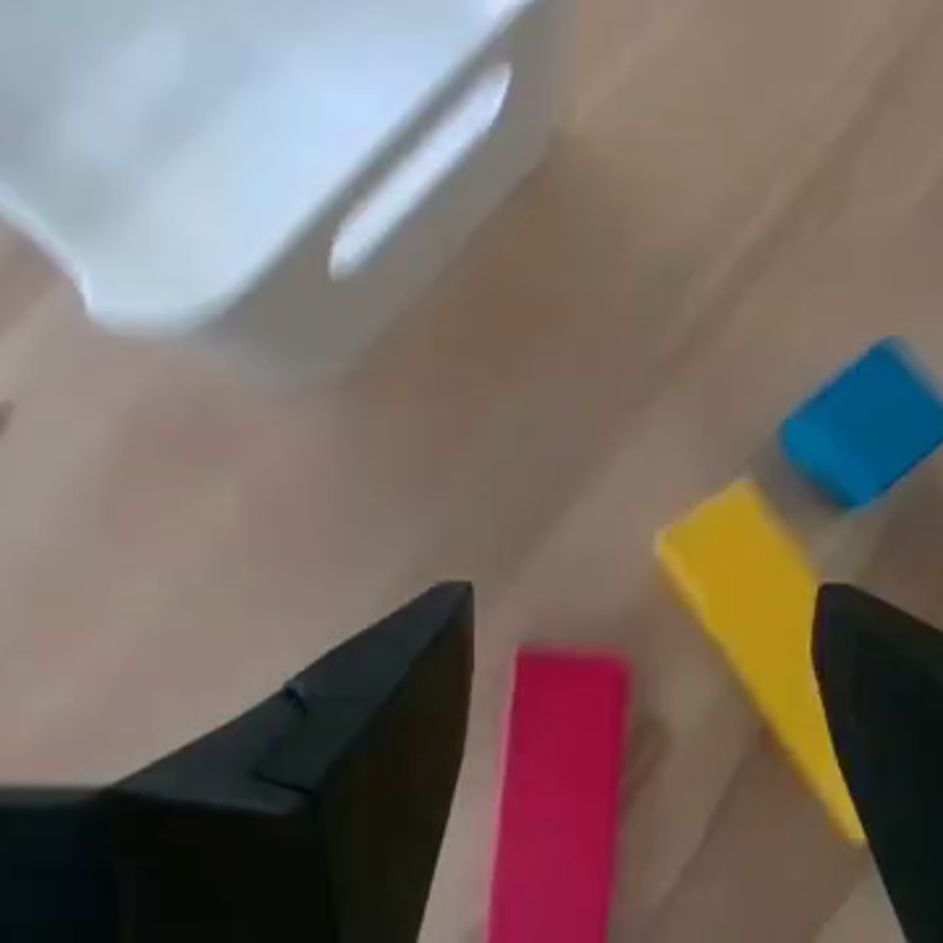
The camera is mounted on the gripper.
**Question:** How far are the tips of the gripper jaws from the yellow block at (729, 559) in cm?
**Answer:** 11.5

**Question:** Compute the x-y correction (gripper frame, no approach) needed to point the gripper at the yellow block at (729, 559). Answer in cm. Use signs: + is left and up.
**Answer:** (-2.8, -4.0)

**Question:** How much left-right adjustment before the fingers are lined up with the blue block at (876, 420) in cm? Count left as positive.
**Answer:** -6.2

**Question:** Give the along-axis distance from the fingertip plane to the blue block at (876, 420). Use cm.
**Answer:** 10.4

